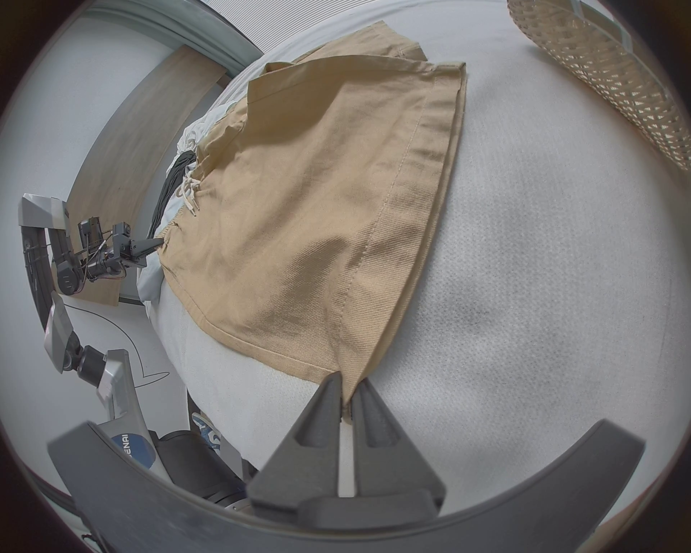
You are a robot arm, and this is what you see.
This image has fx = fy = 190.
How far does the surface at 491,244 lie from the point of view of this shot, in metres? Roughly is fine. approximately 0.07 metres
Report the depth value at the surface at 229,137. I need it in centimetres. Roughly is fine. approximately 19 centimetres
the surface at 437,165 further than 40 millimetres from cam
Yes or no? yes
